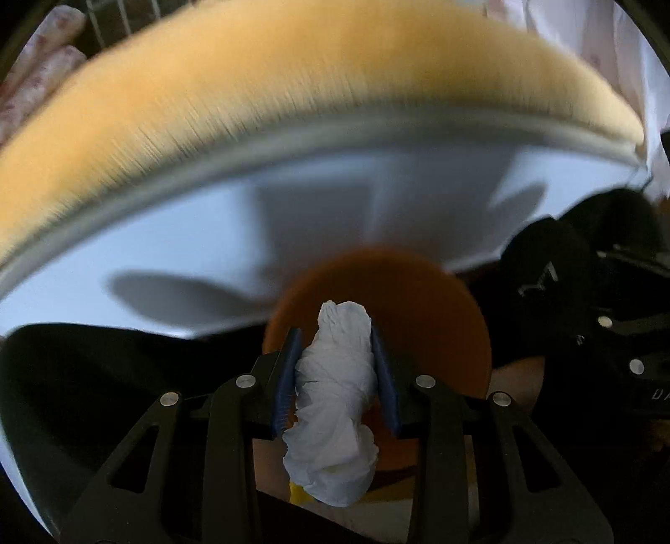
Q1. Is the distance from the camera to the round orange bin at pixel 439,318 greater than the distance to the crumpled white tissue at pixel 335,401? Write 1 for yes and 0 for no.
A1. 1

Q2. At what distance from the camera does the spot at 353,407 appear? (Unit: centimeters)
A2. Roughly 8.0 cm from the viewpoint.

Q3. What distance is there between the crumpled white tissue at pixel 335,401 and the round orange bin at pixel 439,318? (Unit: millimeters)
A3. My estimate is 268 mm.

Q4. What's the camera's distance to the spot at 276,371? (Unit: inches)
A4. It's 3.4 in away.

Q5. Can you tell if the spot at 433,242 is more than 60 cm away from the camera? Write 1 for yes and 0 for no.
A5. 0

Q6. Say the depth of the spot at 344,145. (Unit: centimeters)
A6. Estimated at 12.6 cm.

